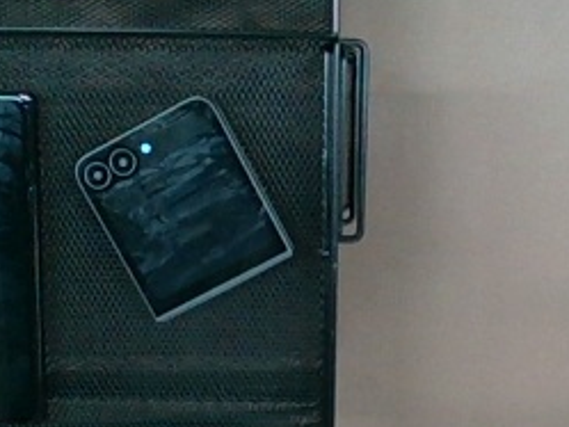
For a two-finger grasp, how wide is the phone located at [172, 188]? No need to be exact. About 72 mm
Compute the depth of the phone located at [172, 188] in camera coordinates. No need to be exact. About 395 mm
